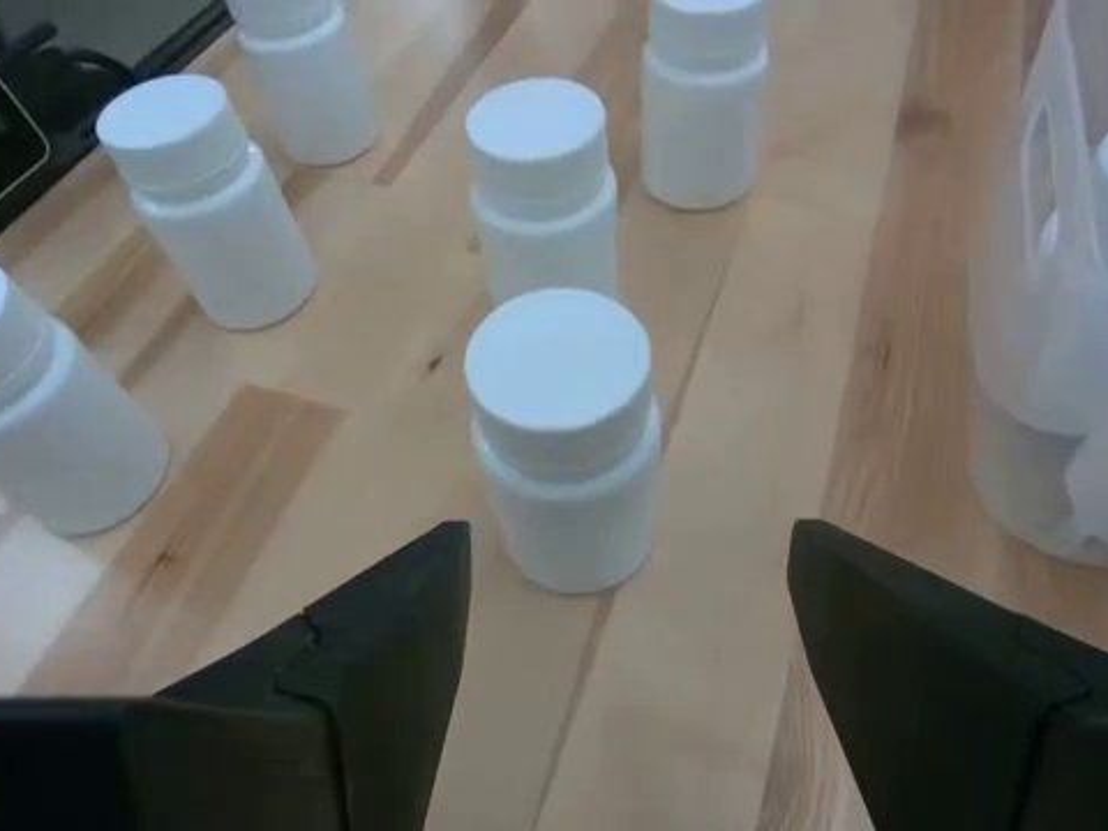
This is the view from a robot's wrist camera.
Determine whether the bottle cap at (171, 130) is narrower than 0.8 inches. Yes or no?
No.
